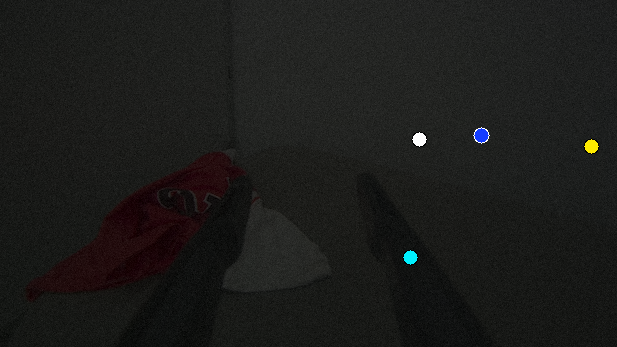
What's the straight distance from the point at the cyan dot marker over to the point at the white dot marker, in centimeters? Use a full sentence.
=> Going straight from the point at the cyan dot marker to the point at the white dot marker covers 65.7 cm.
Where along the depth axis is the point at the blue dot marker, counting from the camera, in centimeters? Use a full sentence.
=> The distance between the lens and the point at the blue dot marker is 60.2 cm.
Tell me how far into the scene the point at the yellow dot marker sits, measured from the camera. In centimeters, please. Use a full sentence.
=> In this image, the depth of the point at the yellow dot marker is roughly 51.8 cm.
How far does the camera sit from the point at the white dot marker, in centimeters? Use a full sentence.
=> The depth of the point at the white dot marker is 66.4 cm.
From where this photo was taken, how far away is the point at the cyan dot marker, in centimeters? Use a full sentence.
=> From the lens, the point at the cyan dot marker is about 6.9 cm away.
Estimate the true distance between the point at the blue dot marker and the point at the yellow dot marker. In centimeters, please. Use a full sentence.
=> Measured in 3D, the distance from the point at the blue dot marker to the point at the yellow dot marker is 21.9 cm.
